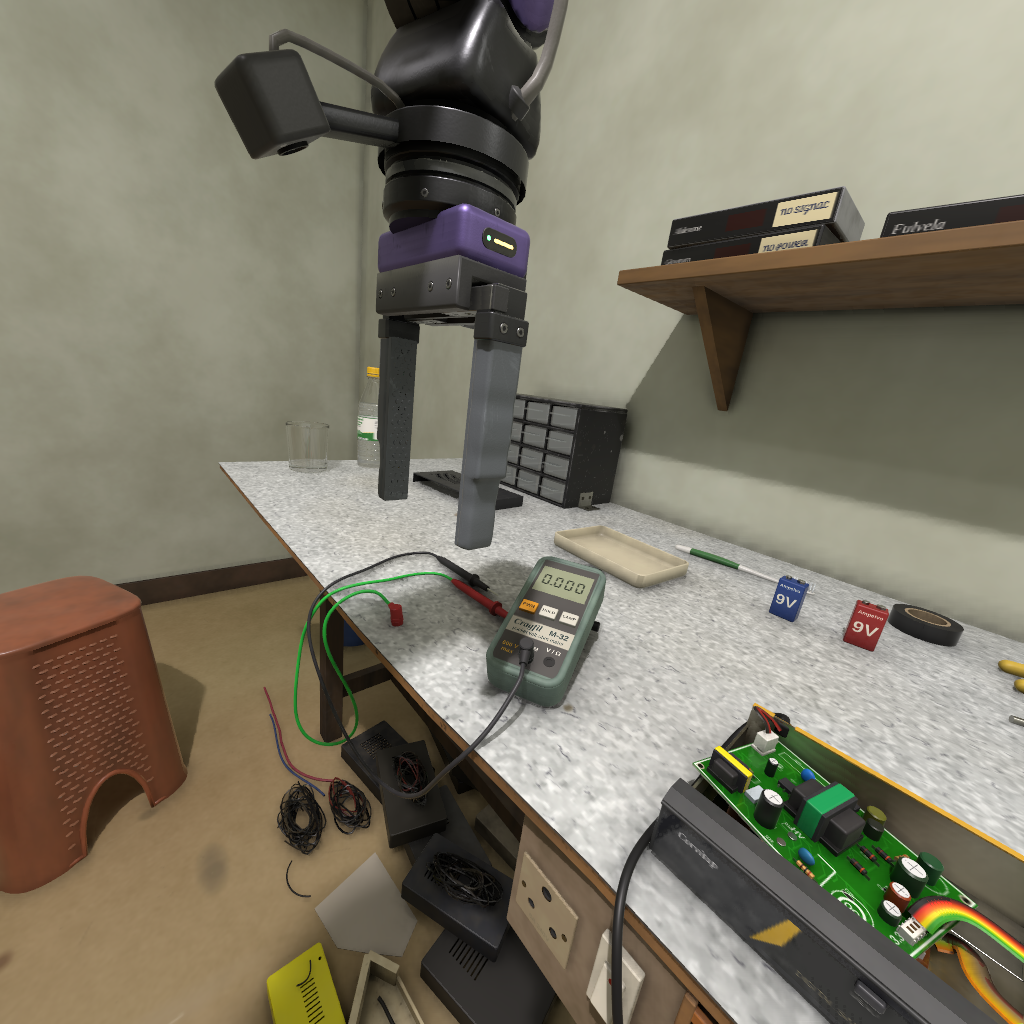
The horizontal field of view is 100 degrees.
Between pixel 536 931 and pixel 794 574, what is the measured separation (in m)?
0.58

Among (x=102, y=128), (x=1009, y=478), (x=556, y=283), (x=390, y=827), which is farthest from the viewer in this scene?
(x=102, y=128)

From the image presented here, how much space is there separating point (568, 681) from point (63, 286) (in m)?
1.85

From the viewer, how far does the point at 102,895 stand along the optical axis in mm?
769

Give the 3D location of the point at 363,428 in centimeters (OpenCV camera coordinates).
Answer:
(-32.2, -18.1, 92.6)

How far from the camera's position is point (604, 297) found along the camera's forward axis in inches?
35.96

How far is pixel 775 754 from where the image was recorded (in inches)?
10.12

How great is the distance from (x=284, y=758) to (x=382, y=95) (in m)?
1.31

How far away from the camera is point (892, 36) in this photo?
1.814 feet

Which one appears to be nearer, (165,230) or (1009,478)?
(1009,478)

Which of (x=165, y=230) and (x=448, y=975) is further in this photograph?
(x=165, y=230)

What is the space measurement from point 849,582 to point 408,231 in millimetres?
749

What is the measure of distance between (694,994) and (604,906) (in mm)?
47

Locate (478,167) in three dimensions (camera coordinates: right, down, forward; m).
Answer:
(-0.014, -0.146, 0.181)

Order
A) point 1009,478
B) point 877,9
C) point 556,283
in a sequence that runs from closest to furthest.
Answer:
point 1009,478, point 877,9, point 556,283

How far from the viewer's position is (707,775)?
9.29 inches

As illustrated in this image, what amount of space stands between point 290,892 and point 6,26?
2.15 metres

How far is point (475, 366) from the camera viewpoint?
0.624 ft

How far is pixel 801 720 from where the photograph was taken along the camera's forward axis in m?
0.33

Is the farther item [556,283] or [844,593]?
[556,283]

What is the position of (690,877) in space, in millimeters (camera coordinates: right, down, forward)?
(84, 171, 200)

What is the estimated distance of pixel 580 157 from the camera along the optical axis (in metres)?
0.93

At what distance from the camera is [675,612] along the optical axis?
47.2 cm
